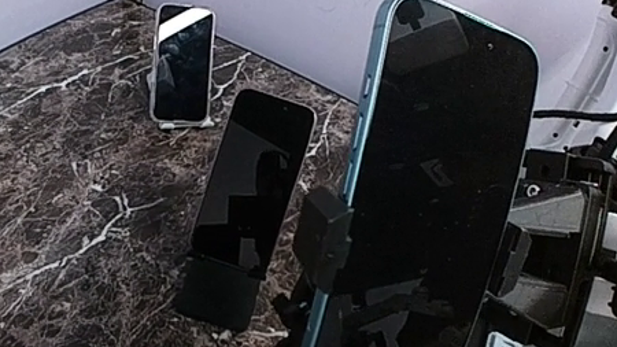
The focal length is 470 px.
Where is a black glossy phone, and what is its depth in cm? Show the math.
Location: (261, 152)
Endpoints: (206, 320), (279, 98)
Span in the image = √((279 - 206)² + (320 - 98)²) = 234 px
True span ≈ 20.8 cm
Depth = focal length × true span / span in the image = 470 × 20.8 / 234 = 41.8 cm
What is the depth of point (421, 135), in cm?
13.8
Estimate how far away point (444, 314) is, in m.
0.16
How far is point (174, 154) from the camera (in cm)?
56.3
